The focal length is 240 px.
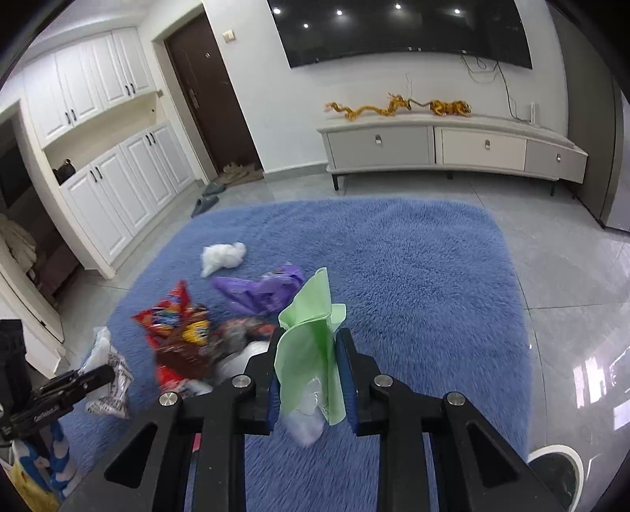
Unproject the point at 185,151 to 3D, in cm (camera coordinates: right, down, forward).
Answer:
(-138.9, -136.2, 217.3)

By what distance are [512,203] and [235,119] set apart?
2.45 meters

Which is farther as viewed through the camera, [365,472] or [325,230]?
[325,230]

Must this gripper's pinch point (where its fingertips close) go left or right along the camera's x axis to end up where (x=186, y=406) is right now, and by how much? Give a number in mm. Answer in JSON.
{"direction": "left", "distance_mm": 45}

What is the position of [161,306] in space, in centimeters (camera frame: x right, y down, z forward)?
(-15.9, 3.4, 22.2)

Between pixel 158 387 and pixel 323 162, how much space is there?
5.490 ft

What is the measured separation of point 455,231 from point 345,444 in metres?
0.25

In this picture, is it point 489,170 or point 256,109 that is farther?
point 256,109

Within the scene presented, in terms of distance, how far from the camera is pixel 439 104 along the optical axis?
977 mm

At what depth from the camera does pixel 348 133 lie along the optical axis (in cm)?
114.3

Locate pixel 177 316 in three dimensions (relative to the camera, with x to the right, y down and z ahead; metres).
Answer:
(-0.137, 0.043, 0.219)

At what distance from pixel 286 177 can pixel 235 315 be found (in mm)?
1693

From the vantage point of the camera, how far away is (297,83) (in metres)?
1.19

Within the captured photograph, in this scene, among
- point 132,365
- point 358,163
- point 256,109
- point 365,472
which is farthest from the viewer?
point 256,109

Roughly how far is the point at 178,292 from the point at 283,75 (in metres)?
1.60

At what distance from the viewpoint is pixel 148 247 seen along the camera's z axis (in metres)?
1.73

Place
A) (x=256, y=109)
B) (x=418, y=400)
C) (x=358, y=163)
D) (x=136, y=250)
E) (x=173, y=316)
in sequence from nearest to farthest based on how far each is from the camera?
1. (x=418, y=400)
2. (x=173, y=316)
3. (x=358, y=163)
4. (x=256, y=109)
5. (x=136, y=250)

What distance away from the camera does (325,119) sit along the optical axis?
1.31 m

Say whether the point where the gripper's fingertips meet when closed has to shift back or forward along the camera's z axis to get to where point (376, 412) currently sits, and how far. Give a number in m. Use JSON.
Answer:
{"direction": "back", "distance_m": 0.060}

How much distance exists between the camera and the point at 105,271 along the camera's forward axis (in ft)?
4.88

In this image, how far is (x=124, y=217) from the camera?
163.0cm

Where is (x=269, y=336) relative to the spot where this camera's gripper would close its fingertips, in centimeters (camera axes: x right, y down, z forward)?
(-3.6, 1.4, 6.4)

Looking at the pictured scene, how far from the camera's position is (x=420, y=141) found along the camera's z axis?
3.480ft

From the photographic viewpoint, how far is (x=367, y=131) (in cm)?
110.9

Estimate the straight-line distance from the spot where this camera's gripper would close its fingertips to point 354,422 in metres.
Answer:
0.06

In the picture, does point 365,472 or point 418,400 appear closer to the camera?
point 418,400

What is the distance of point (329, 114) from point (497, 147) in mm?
1013
